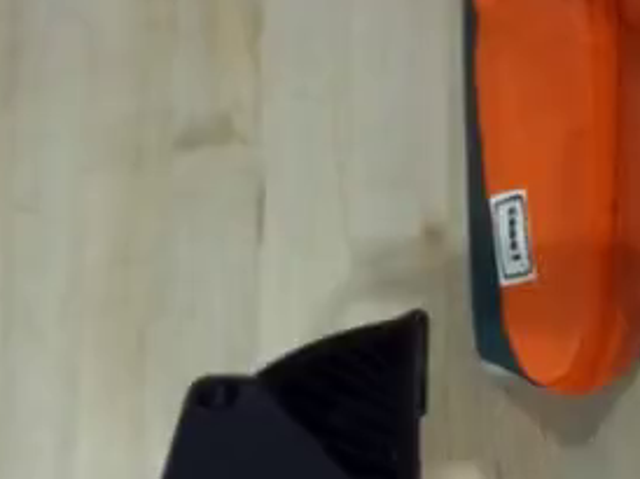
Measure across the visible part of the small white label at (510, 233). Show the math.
Real size: about 3.9 cm
Endpoints: (505, 191), (518, 284)
Size in pixels = sqrt((518 - 505)^2 + (284 - 191)^2) = 94 px
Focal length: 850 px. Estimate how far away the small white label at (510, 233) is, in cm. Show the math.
Distance from the camera = focal length * real size / size in pixels = 850 * 3.9 / 94 = 35.3 cm
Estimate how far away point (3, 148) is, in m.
0.439
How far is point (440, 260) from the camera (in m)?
0.395
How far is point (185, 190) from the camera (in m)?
0.420
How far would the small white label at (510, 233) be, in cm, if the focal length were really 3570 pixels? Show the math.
Distance from the camera = focal length * real size / size in pixels = 3570 * 3.9 / 94 = 148.1 cm
